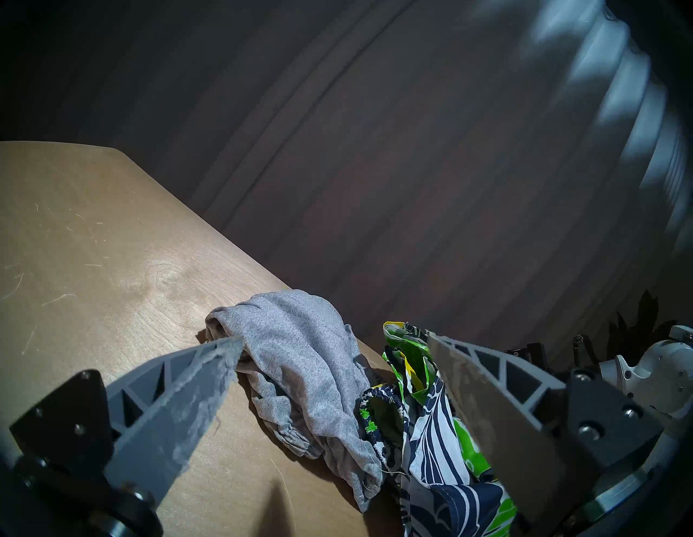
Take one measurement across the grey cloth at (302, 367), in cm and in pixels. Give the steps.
Actual size ≈ 20.8 cm
Opposite edges: (255, 295), (380, 486)
Apparent size = √((380 − 255)² + (486 − 295)²) = 228 px
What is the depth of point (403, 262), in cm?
98.0
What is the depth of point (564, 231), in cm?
94.4
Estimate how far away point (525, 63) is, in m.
0.818
